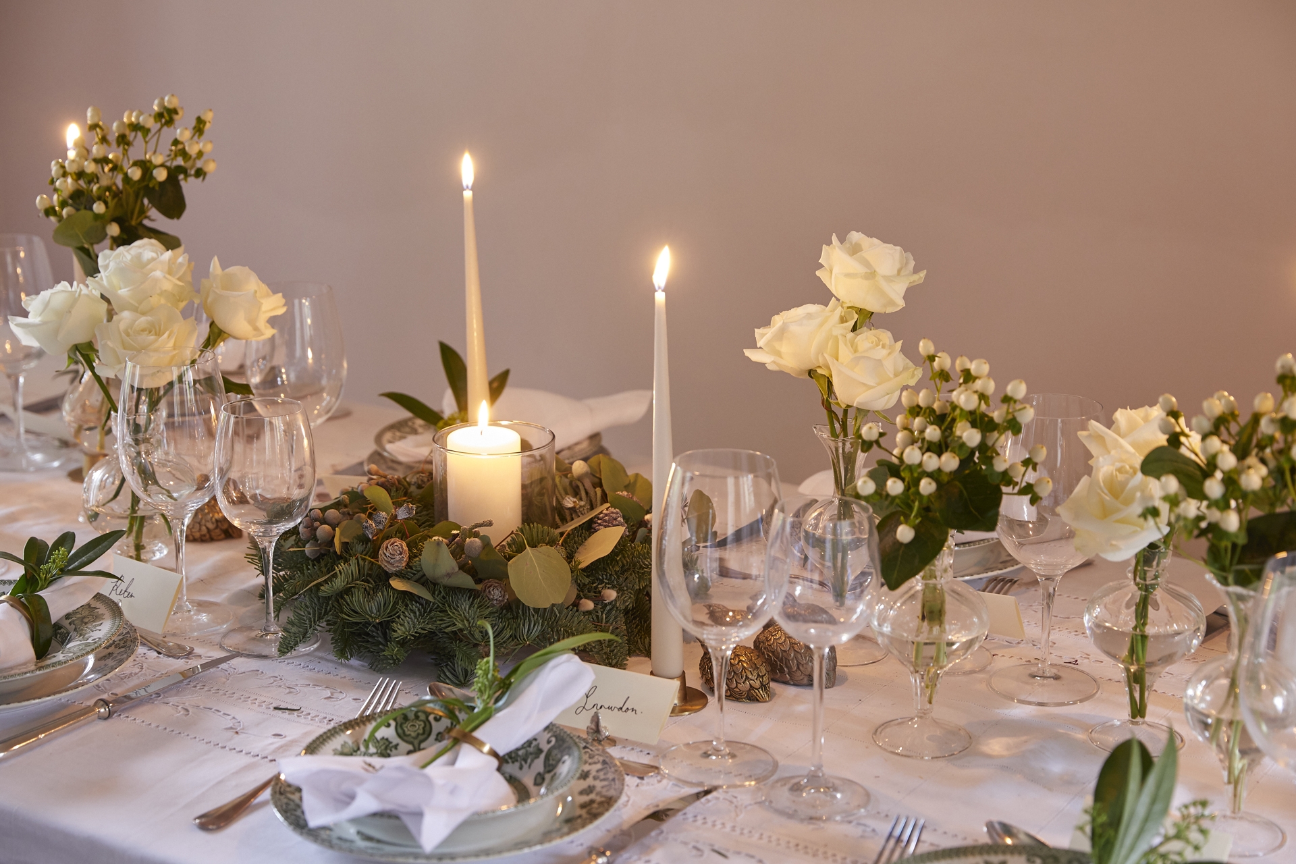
true length of the place card at column 624, row 703 (cm) = 7.9
approx. length of the footed glass vase at column 842, row 489 (cm) = 16.4
which farther the white linen napkin on plate at column 445, row 776 vs the place card at column 624, row 703 = place card
the silver fork at column 248, row 797 ↔ the footed glass vase at column 842, row 489 distance (cm) = 44.3
the wine glass at column 719, row 587 long side (cm) = 20.4
